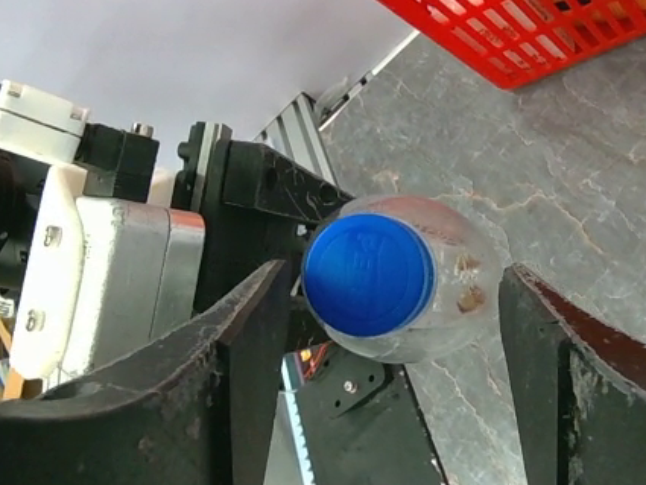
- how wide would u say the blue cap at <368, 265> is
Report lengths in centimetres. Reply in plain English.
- 3.2 cm or so.
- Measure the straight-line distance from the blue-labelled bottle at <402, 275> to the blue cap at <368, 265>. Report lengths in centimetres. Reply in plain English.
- About 0.8 cm, straight-line.
